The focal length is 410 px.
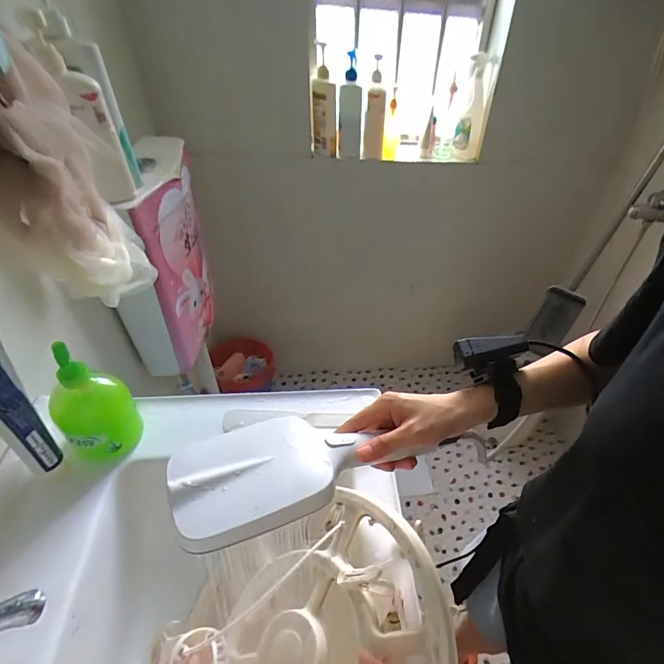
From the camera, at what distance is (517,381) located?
39.2cm

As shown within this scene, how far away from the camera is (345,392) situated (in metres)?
0.63

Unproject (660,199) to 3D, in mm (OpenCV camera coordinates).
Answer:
(769, -308, 911)

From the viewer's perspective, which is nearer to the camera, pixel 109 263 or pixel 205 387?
pixel 109 263

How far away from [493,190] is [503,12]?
48.1 cm

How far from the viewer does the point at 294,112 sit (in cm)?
104.1

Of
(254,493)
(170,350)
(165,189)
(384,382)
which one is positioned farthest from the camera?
(384,382)

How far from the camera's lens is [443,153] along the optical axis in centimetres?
121.5

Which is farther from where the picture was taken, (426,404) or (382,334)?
(382,334)

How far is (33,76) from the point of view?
16.41 inches

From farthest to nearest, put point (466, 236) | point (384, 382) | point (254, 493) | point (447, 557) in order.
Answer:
1. point (384, 382)
2. point (466, 236)
3. point (447, 557)
4. point (254, 493)

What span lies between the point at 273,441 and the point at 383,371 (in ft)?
4.64

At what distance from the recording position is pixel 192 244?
35.54 inches

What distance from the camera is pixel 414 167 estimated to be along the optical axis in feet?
3.92

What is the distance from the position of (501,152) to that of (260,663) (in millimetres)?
1417

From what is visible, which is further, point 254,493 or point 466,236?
point 466,236

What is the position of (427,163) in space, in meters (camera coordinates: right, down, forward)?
(0.278, -0.470, 1.187)

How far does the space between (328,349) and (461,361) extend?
4.486 ft

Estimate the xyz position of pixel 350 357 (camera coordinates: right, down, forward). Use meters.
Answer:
(0.091, 0.122, 1.815)

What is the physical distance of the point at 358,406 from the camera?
620 millimetres

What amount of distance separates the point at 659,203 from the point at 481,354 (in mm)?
873

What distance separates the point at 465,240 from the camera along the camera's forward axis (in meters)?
1.51

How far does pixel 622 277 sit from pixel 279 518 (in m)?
1.11
